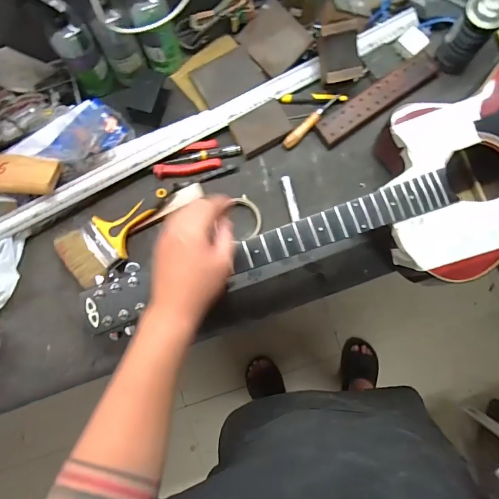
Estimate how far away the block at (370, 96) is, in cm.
72.1
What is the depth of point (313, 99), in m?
0.726
